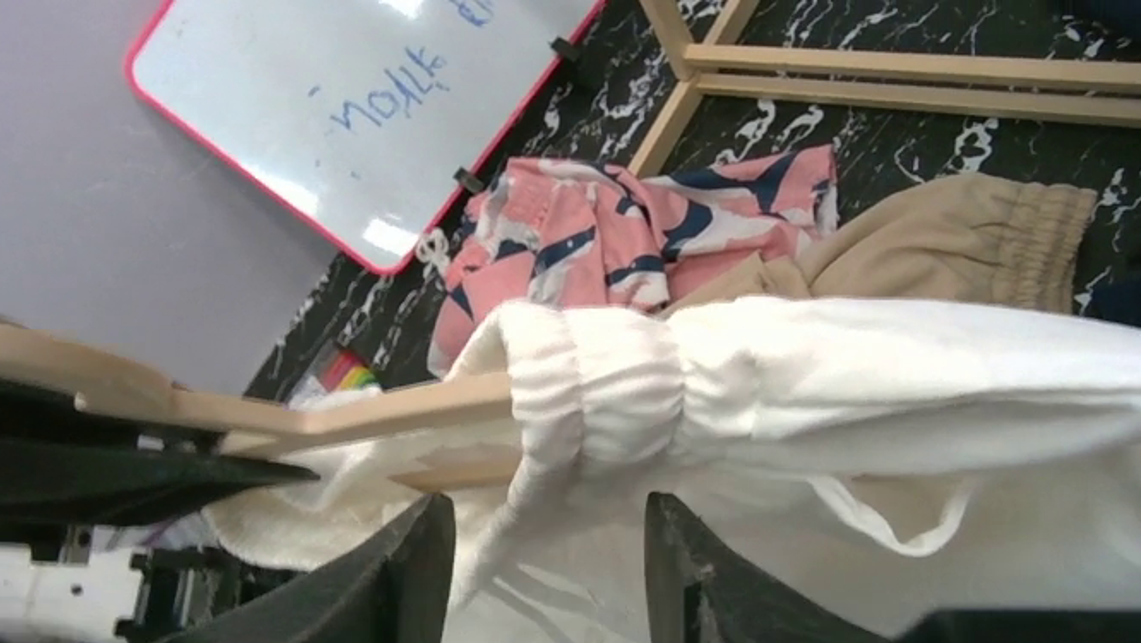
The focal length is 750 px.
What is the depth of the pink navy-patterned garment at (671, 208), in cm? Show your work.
Real span ≈ 31.2 cm
Edges: (444, 277), (833, 160)
Apparent span = √((833 - 444)² + (277 - 160)²) = 406 px
Distance from the camera = focal length × real span / apparent span = 750 × 31.2 / 406 = 57.6 cm
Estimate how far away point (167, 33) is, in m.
0.649
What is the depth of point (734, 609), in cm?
8.4
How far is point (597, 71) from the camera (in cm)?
72.8
